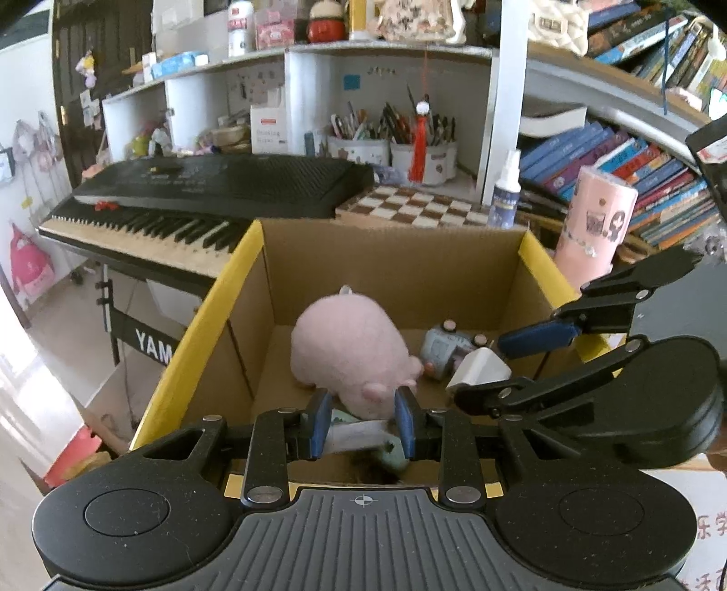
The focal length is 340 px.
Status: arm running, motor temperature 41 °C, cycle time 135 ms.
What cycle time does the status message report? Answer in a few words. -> 135 ms
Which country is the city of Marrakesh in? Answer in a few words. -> Morocco
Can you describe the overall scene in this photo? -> A black gripper is in front of an open box that holds a soft plush toy and a few small items. Another black robotic gripper reaches in from the right. Behind them are an electronic keyboard, a checkered board and shelves with books and cups of pens.
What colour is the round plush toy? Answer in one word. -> Pink
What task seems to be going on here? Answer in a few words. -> Moving items in or out of a box
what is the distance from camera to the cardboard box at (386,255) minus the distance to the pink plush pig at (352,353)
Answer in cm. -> The cardboard box at (386,255) is farther by 5.7 centimetres.
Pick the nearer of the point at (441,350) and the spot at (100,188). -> It's the point at (441,350).
